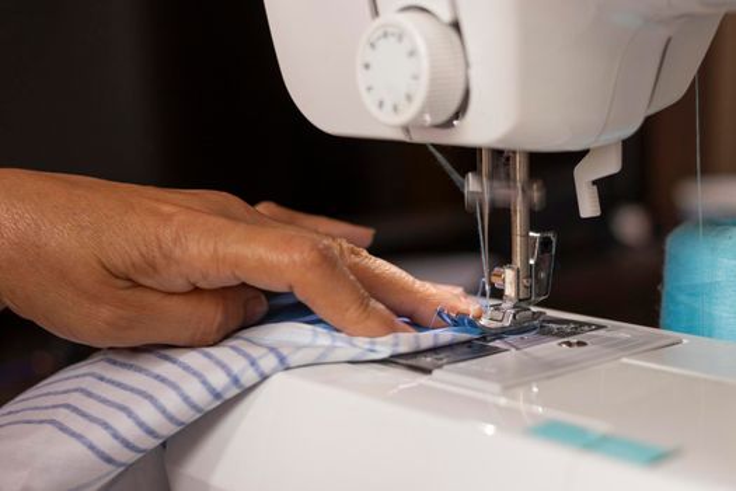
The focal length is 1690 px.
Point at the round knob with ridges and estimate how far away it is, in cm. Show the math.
Location: (411, 69)
Opposite edges: (396, 13), (428, 125)
Size in pixels = √((428 − 396)² + (125 − 13)²) = 116 px
Real size ≈ 3.5 cm
Depth = focal length × real size ÷ size in pixels = 1690 × 3.5 ÷ 116 = 51.0 cm
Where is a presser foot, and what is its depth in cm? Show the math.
Location: (509, 319)
Opposite edges: (477, 321), (543, 316)
Size in pixels = √((543 − 477)² + (321 − 316)²) = 66 px
Real size ≈ 2.2 cm
Depth = focal length × real size ÷ size in pixels = 1690 × 2.2 ÷ 66 = 56.3 cm
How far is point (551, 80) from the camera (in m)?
0.513
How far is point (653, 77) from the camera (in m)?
0.539
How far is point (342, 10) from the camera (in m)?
0.550
